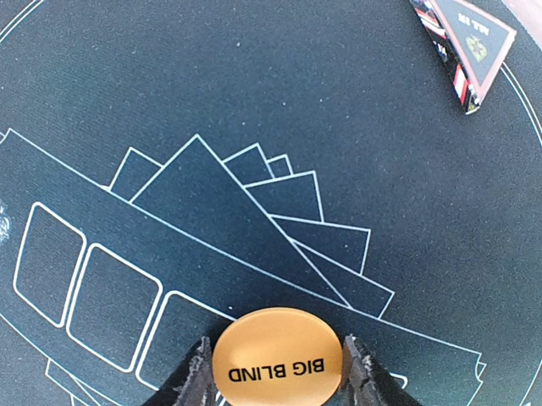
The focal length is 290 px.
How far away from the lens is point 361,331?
0.097 metres

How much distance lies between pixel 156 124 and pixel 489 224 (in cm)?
14.1

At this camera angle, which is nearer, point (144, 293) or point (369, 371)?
point (369, 371)

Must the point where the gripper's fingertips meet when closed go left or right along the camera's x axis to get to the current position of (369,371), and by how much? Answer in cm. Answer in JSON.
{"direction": "right", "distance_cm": 2.4}

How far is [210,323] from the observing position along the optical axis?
94 mm

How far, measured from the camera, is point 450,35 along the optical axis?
92 millimetres

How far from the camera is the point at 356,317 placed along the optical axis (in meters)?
0.097

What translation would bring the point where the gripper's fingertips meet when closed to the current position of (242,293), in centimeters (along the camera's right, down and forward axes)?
(-1.3, -2.3, 0.3)

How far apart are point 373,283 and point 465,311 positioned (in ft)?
0.164

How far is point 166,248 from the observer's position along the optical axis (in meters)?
0.094

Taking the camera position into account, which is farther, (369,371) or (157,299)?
(157,299)

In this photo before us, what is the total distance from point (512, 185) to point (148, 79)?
164 millimetres

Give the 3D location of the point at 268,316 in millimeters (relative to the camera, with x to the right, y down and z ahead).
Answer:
(-2, 39, 91)

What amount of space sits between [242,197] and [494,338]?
0.135m

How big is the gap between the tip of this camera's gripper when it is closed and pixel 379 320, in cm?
3.9

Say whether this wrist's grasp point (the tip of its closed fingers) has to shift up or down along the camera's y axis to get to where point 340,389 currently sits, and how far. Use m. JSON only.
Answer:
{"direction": "down", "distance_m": 0.018}

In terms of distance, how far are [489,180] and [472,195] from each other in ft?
0.043

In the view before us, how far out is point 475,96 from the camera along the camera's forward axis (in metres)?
0.092

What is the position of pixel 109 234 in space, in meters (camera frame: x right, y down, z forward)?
(-0.061, 0.012, 0.093)

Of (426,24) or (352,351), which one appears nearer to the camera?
(352,351)

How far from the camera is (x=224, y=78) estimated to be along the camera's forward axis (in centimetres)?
9.7

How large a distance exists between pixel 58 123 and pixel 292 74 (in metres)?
0.097

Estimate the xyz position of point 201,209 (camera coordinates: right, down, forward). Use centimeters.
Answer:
(-2.5, 0.3, 9.5)

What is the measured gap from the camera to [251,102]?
9.7cm

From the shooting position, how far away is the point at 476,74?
9.2 cm
